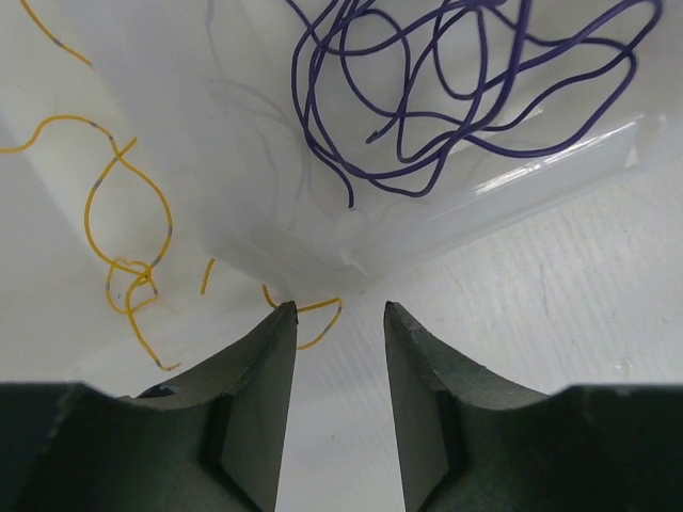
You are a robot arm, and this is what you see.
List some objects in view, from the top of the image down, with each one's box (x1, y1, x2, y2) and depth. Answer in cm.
1. purple string: [285, 0, 664, 208], 15.2 cm
2. clear plastic bin: [57, 0, 683, 299], 16.8 cm

